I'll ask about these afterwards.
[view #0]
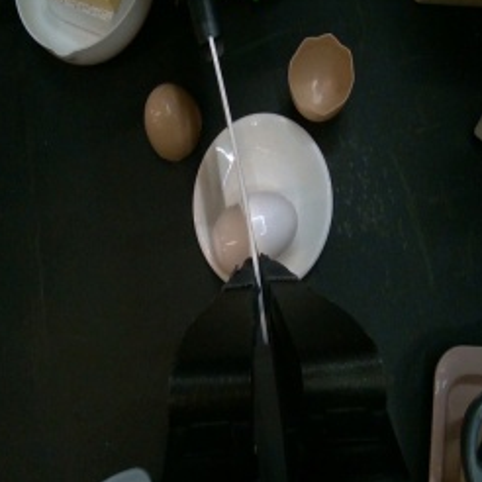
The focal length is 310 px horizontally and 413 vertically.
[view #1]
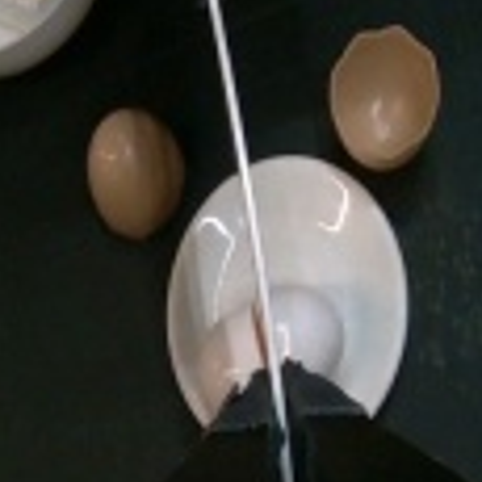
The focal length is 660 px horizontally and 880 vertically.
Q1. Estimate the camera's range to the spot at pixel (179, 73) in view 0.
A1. The distance between the lens and the spot at pixel (179, 73) in view 0 is 26.1 cm.

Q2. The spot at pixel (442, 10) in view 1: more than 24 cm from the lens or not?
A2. Yes

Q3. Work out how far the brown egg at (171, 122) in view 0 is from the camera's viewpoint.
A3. The brown egg at (171, 122) in view 0 sits 22.6 cm from the camera.

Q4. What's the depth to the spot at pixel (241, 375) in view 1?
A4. In camera coordinates, the spot at pixel (241, 375) in view 1 has a depth of 24.9 cm.

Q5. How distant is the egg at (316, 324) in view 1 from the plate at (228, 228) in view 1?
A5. The actual distance between the plate at (228, 228) in view 1 and the egg at (316, 324) in view 1 is close to 6.2 cm.

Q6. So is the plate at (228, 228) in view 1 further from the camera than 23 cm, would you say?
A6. Yes

